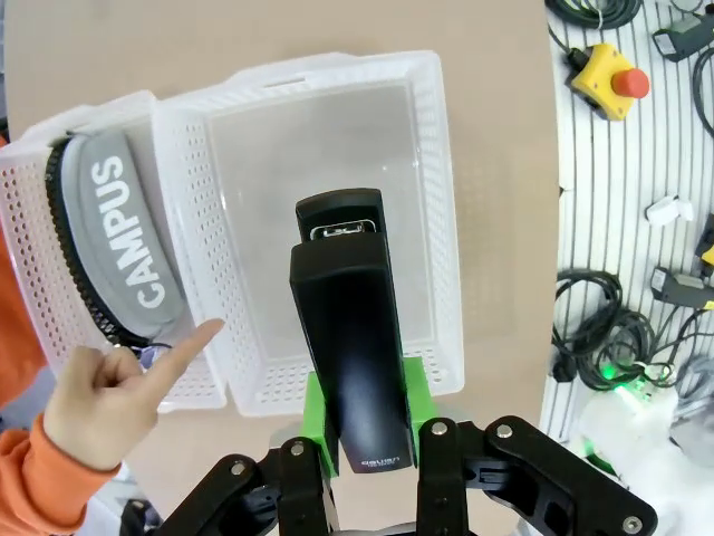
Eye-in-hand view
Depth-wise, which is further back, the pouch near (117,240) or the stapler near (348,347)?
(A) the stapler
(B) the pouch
B

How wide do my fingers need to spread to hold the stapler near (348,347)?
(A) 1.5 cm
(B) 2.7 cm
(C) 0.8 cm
B

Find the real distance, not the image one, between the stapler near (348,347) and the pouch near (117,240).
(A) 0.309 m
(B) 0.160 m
A

